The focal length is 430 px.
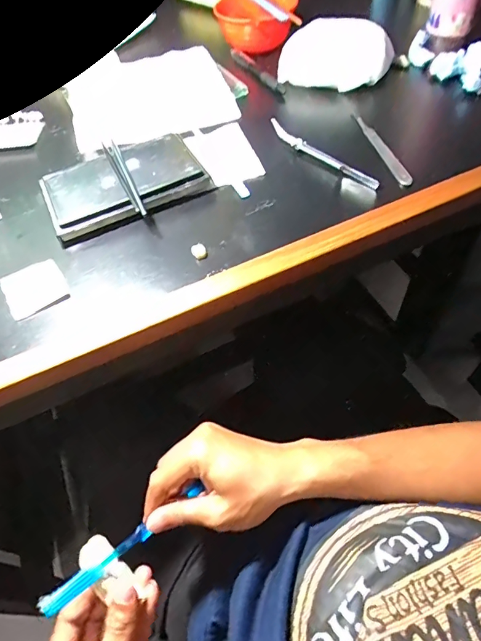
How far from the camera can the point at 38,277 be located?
0.370 metres

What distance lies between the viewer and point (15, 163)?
484 mm

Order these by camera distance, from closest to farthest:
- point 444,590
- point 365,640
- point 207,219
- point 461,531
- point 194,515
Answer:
1. point 365,640
2. point 444,590
3. point 461,531
4. point 194,515
5. point 207,219

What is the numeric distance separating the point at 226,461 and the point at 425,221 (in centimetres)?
38.4

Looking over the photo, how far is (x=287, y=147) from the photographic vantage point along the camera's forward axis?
44.9 centimetres

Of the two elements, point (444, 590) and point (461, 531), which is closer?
point (444, 590)

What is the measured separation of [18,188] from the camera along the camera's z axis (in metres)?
0.451

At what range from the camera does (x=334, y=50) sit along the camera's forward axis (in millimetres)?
512

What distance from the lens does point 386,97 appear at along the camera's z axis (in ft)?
1.853

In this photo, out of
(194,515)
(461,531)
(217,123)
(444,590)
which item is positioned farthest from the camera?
(217,123)

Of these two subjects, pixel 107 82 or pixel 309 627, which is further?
pixel 107 82

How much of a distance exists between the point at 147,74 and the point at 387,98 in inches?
12.50

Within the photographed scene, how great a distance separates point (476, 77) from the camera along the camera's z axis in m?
0.463

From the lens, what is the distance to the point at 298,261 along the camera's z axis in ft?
1.193

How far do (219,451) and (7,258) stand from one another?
0.260 m

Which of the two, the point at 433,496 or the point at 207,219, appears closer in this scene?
the point at 433,496

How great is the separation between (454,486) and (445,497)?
12mm

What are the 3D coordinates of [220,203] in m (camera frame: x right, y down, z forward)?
(-0.020, -0.115, 0.416)

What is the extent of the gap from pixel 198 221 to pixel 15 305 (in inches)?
6.91

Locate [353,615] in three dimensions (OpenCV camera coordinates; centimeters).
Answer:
(7.3, 19.1, 27.5)

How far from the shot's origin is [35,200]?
17.07 inches

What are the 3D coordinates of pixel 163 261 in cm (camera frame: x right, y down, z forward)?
(-6.7, -5.2, 37.5)
